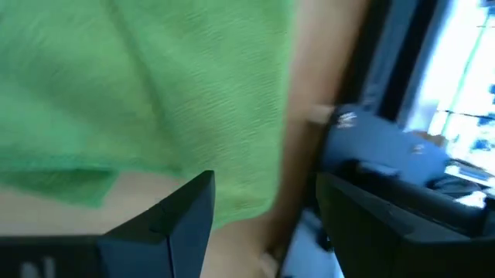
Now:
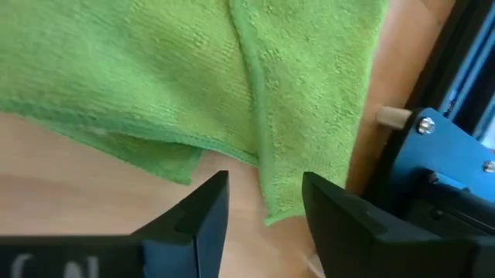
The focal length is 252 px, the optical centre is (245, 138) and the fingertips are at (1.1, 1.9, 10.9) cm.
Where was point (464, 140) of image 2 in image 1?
[386, 129]
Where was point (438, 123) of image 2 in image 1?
[360, 116]
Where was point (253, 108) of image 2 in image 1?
[162, 124]
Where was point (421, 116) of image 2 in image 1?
[342, 112]
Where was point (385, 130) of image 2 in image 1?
[316, 126]
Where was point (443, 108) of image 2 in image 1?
[362, 101]
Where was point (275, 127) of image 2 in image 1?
[190, 139]
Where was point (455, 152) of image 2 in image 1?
[380, 140]
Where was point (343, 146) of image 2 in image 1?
[267, 149]
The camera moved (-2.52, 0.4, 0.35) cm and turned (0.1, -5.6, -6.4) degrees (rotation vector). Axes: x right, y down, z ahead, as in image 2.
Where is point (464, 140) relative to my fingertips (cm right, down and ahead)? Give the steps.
Match in image 1: (386, 129)
Lens distortion: small
Without the rotation = (386, 129) rotated by (-0.1, 5.6, 6.4) degrees = (420, 147)
Parallax in x = 420 - 464 = -44 px
Pixels from centre = 420 - 245 = 175 px
Depth = (focal length * move right - pixels from centre * move ahead) / parallax = (252 * (-2.52) - 175 * 0.35) / (-44) = (-635.04 - 61.25) / (-44) = -696.29 / (-44) = 15.8 cm
Right of the camera: about 13.9 cm
Down from the camera: about 0.1 cm
From the fingertips = (right, down, depth) - fingertips = (13.9, 0.1, 15.8) - (1.1, 1.9, 10.9) = (12.8, -1.8, 4.9) cm
Is that point where the fingertips would close? no
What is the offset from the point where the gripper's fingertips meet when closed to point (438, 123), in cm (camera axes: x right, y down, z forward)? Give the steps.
Match in image 1: (360, 116)
Lens distortion: small
Without the rotation = (360, 116) rotated by (-0.1, 5.6, 6.4) degrees = (393, 130)
Parallax in x = 393 - 438 = -45 px
Pixels from centre = 393 - 245 = 148 px
Depth = (focal length * move right - pixels from centre * move ahead) / parallax = (252 * (-2.52) - 148 * 0.35) / (-45) = (-635.04 - 51.8) / (-45) = -686.84 / (-45) = 15.3 cm
Right of the camera: about 11.9 cm
Down from the camera: about -0.9 cm
From the fingertips = (right, down, depth) - fingertips = (11.9, -0.9, 15.3) - (1.1, 1.9, 10.9) = (10.8, -2.8, 4.4) cm
Is that point where the fingertips would close? no
